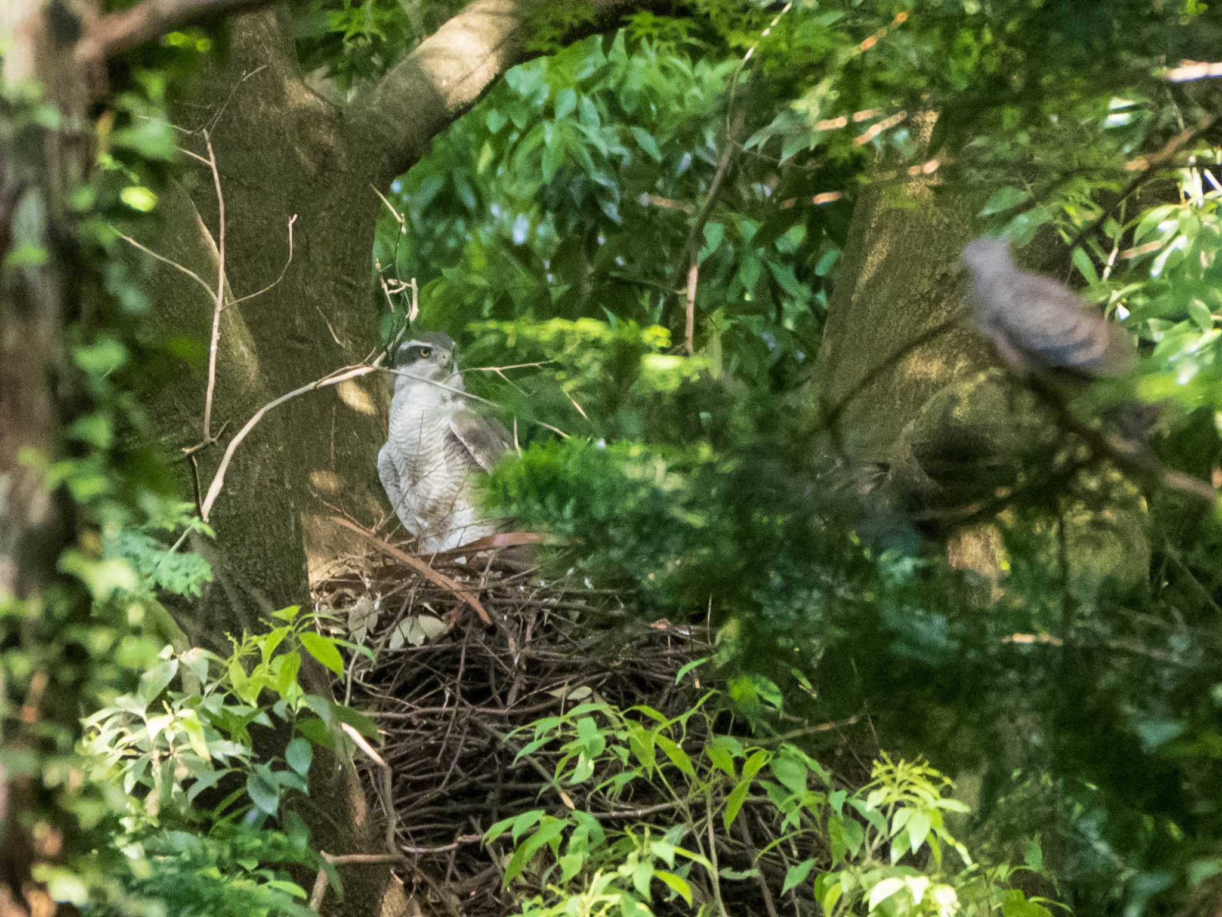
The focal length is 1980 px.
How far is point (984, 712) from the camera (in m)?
2.200
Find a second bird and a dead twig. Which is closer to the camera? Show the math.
Second bird: pixel (1040, 318), depth ≈ 236.2 cm
Dead twig: pixel (259, 416), depth ≈ 315.0 cm
Comparison: 236.2 < 315.0
Closer to the camera: second bird
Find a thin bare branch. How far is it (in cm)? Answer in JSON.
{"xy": [218, 292], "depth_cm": 325.5}
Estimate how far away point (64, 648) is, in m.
2.041
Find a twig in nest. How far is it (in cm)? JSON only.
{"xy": [418, 568], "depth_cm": 388.3}
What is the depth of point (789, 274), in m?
5.623
